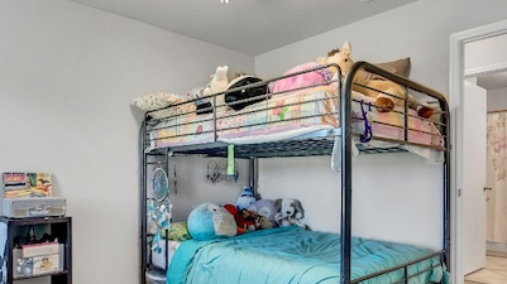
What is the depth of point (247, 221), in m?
3.447
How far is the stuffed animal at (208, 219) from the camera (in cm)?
298.8
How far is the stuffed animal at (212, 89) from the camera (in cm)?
280.9
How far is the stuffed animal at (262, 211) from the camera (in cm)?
373.9
